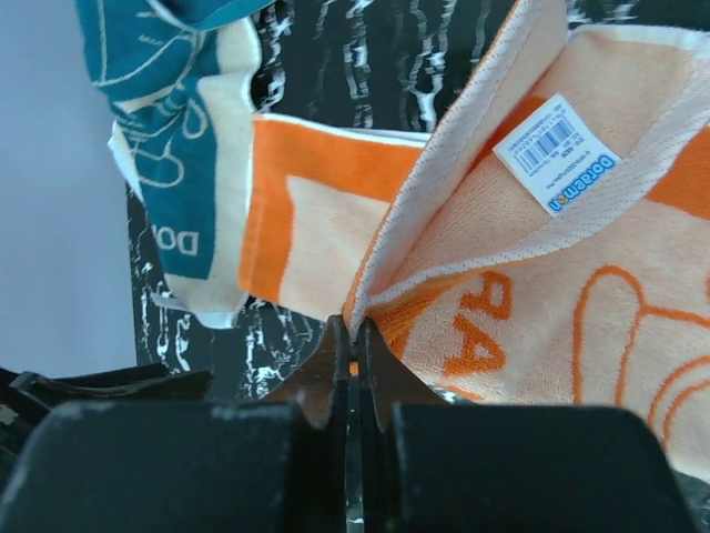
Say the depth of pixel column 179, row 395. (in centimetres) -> It's 29.5 centimetres away.
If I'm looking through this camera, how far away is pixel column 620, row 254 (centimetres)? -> Maybe 21.4 centimetres.
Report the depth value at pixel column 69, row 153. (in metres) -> Around 0.517 metres.
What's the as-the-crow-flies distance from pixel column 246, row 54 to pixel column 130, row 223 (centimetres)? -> Estimated: 28.1 centimetres.
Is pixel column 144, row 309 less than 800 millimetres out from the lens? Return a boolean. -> true
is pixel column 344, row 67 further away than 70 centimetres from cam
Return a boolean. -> false
